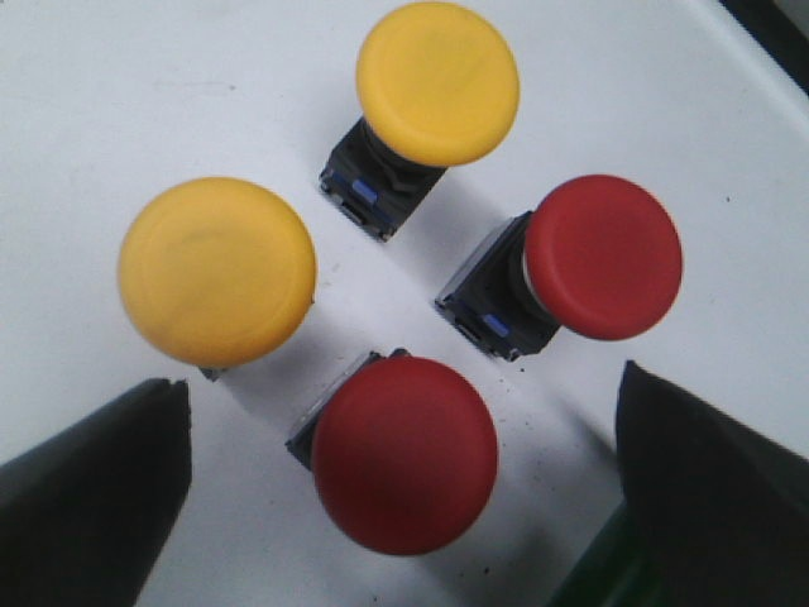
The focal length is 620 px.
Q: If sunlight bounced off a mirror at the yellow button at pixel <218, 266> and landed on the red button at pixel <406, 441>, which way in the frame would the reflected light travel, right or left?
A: right
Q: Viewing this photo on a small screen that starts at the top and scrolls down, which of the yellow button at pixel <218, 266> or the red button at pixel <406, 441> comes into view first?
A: the yellow button
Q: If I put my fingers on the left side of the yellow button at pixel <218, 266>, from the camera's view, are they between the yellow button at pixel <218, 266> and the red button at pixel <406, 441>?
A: no
